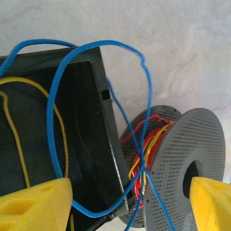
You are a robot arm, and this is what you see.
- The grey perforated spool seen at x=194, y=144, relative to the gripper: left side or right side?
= right
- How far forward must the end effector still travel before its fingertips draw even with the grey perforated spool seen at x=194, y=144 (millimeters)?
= 140
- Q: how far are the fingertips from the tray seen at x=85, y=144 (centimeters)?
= 9.4
